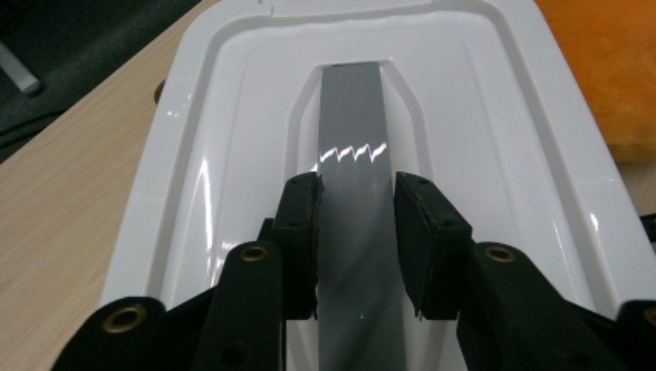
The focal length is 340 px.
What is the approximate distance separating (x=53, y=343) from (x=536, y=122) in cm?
33.7

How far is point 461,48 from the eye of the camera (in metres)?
0.188

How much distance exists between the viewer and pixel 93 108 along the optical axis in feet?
1.104

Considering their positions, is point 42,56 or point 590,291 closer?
point 590,291

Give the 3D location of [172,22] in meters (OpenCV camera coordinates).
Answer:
(-0.661, -0.695, 1.416)

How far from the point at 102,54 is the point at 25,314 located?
146.5 cm

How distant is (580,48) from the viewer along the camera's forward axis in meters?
0.199

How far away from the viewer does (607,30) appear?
192 millimetres

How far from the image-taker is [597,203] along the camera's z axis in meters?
0.119

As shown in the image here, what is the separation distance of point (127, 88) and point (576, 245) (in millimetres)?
392

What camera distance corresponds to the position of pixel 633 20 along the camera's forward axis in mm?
185

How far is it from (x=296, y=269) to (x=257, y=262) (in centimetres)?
1.3

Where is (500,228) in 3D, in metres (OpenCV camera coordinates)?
(0.069, 0.017, 0.134)

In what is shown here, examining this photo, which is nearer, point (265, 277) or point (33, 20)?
point (265, 277)

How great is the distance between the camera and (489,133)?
0.164 meters

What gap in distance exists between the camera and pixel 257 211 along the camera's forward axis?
15.6cm

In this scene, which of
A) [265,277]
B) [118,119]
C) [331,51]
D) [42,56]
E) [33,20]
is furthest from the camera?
[33,20]

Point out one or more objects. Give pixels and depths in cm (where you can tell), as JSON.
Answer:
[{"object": "grey handle strip", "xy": [351, 116]}, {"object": "lid", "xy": [495, 132], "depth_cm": 16.3}, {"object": "orange toy", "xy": [611, 70], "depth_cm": 19.2}]
